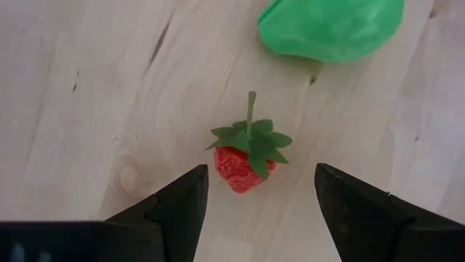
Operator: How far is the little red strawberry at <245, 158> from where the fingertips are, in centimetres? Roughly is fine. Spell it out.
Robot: One centimetre
